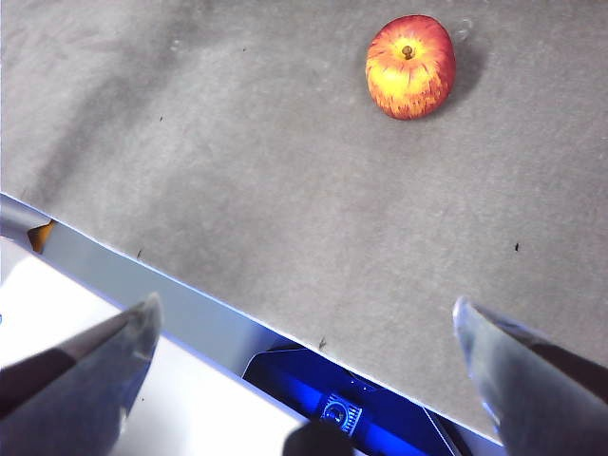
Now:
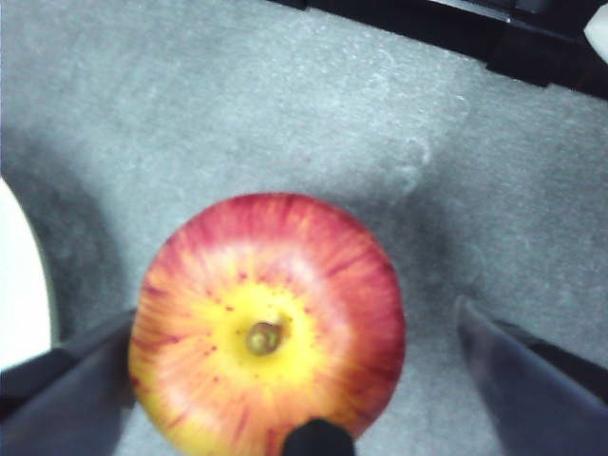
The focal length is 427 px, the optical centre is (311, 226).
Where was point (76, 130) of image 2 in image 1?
[319, 46]
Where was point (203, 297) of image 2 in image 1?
[388, 43]
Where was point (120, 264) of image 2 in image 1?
[342, 89]
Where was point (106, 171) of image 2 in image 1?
[333, 58]
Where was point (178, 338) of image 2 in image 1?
[382, 53]
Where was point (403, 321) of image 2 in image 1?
[450, 43]
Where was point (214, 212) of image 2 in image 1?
[389, 23]
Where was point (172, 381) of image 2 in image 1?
[381, 63]
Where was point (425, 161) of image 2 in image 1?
[470, 26]
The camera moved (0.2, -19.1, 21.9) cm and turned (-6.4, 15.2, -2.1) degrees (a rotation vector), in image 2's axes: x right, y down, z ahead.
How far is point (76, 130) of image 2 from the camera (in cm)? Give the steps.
Match in image 1: (319, 46)
Lens distortion: small
Corrected for the turn = (319, 46) rotated by (6.4, -15.2, 2.1) degrees = (209, -22)
Shift in y = -22 - 130 = -152 px
Pixels from centre = -22 - 226 = -248 px
Depth = (focal length * move down - pixels from centre * move ahead) / shift = (427 * (-19.1) - (-248) * 21.9) / (-152) = (-8155.7 - (-5431.2)) / (-152) = -2724.5 / (-152) = 17.9 cm
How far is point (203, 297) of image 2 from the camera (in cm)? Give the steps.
Match in image 1: (388, 43)
Lens distortion: small
Corrected for the turn = (388, 43) rotated by (6.4, -15.2, 2.1) degrees = (283, -12)
Shift in y = -12 - 297 = -309 px
Pixels from centre = -12 - 226 = -238 px
Depth = (focal length * move down - pixels from centre * move ahead) / shift = (427 * (-19.1) - (-238) * 21.9) / (-309) = (-8155.7 - (-5212.2)) / (-309) = -2943.5 / (-309) = 9.5 cm
